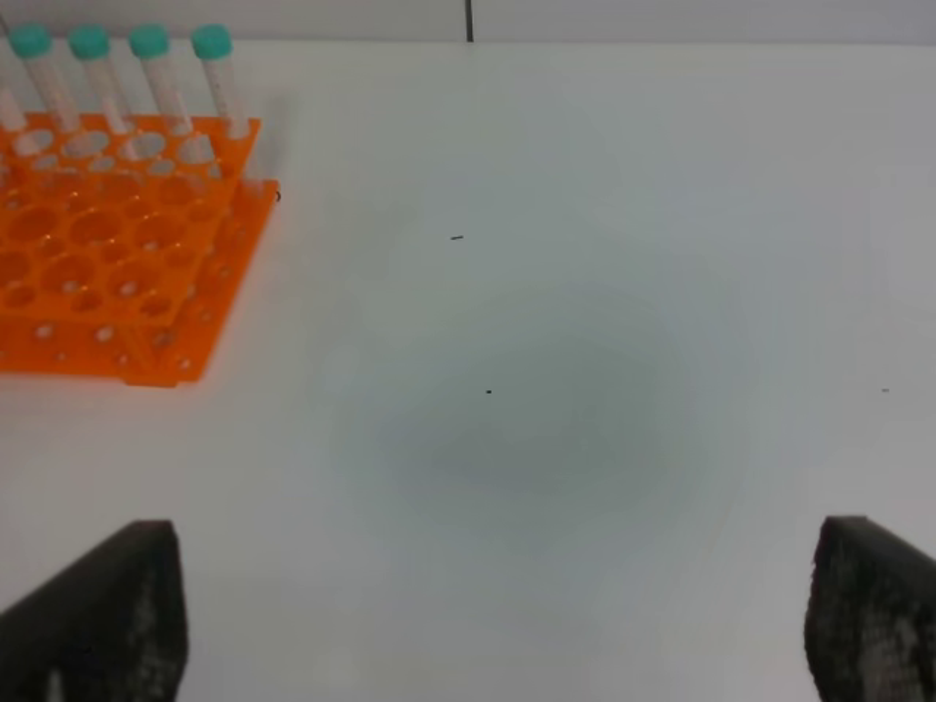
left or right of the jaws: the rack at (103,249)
Left.
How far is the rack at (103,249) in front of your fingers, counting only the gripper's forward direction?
Around 36.1 centimetres.
